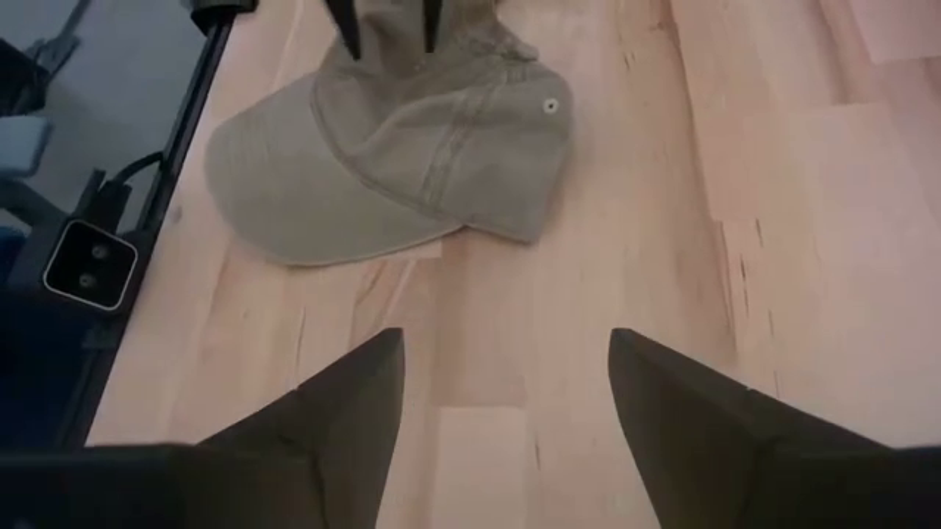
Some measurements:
the brim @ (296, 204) left/right of gripper ... left
required lateral move for the tan hat ... left
fingertips to the tan hat along approach axis (cm) ... 15
